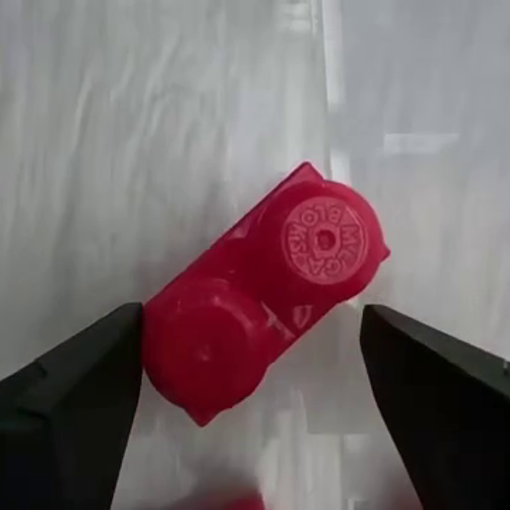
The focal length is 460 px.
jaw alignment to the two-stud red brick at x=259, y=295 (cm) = right: 0.1; up: 1.2
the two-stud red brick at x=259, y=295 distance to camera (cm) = 10.1
